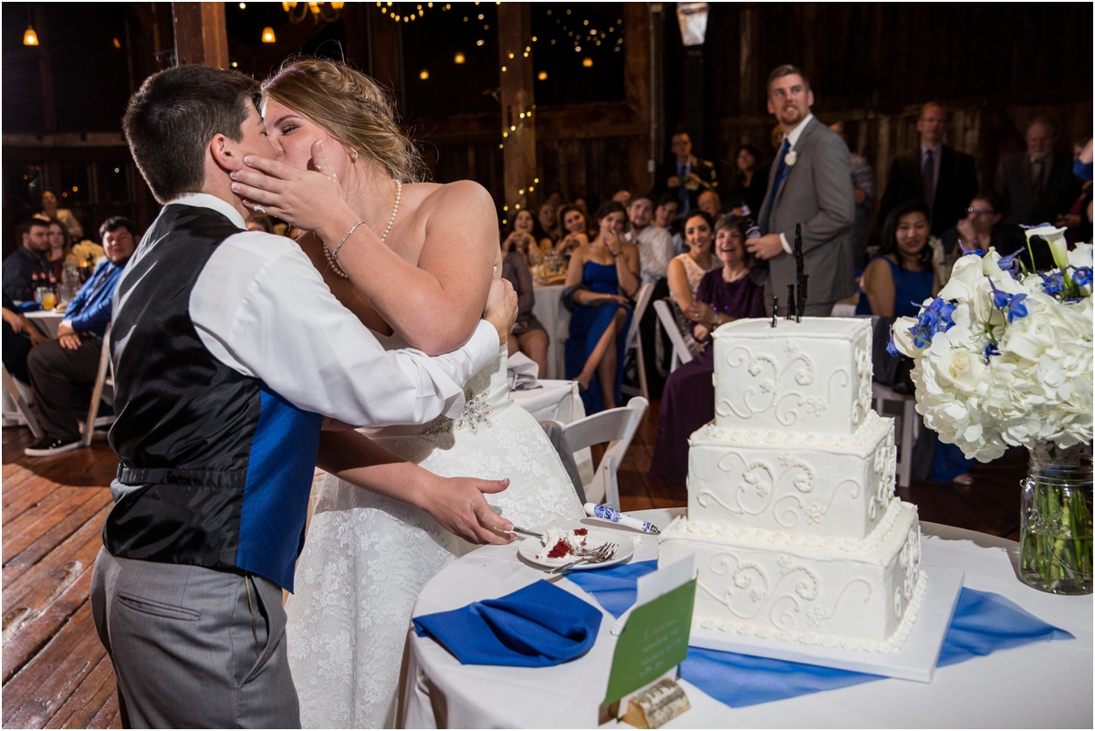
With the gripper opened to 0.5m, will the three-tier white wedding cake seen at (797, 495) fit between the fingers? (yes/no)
yes
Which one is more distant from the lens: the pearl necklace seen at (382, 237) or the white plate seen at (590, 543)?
pearl necklace
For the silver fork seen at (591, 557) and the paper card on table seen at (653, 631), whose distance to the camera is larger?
silver fork
